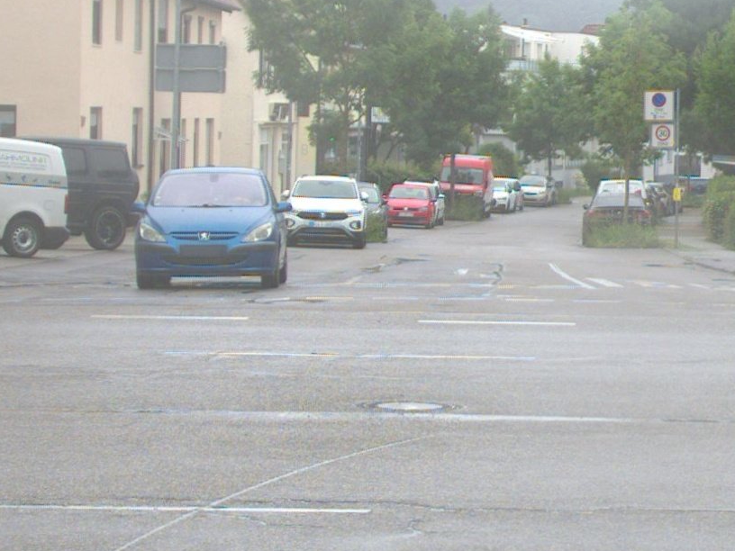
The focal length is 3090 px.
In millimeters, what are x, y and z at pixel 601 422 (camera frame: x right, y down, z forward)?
(1540, 967, 20301)

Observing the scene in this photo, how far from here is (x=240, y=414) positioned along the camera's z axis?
20.4 metres

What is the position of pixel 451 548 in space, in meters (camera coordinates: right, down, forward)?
(0.40, 1.31, 14.86)

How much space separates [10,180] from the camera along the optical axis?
157ft

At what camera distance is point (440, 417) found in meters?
20.5

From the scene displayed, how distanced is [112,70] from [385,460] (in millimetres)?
49426

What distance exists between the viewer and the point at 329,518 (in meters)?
15.7

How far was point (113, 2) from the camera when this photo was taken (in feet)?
219

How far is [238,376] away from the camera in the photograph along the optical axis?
22882 millimetres

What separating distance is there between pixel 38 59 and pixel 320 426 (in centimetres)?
4737

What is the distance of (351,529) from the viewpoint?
1535 cm

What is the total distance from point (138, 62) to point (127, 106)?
1408 millimetres

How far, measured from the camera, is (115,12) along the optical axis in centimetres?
6720

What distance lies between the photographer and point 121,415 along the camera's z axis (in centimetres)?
2061

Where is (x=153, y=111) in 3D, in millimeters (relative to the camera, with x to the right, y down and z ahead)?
(-5048, -3872, 73563)

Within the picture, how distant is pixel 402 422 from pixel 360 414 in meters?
0.69
